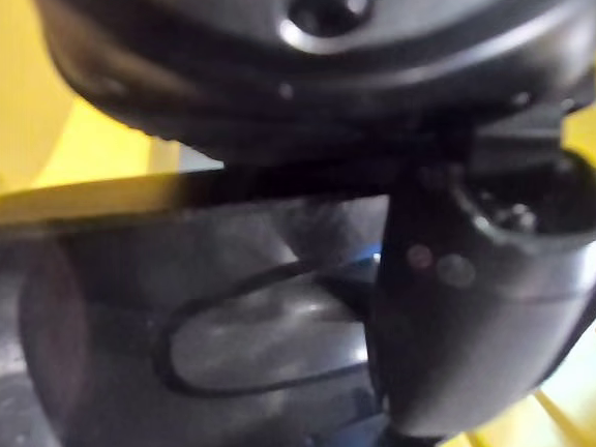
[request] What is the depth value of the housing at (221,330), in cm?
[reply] Maybe 9.3 cm.
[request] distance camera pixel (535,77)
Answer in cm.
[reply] 4.6 cm, roughly.
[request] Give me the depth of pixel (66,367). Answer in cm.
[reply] Close to 8.3 cm.
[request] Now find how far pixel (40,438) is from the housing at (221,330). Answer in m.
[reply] ~0.054 m
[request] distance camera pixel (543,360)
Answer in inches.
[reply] The camera is 2.0 in from pixel (543,360).
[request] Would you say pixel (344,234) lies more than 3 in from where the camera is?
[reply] yes
